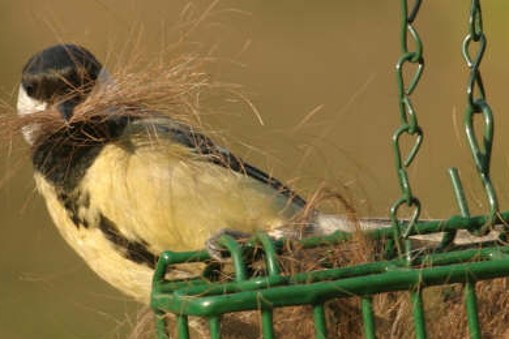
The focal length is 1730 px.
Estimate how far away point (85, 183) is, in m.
0.470
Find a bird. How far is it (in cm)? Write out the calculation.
Pixel: (146, 180)
Opposite edges: (17, 110), (440, 239)
Apparent span = √((440 − 17)² + (239 − 110)²) = 442 px
Real span ≈ 12.0 cm
Depth = focal length × real span ÷ apparent span = 1730 × 12.0 ÷ 442 = 47.0 cm
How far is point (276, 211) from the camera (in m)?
0.478
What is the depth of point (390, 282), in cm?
34.8
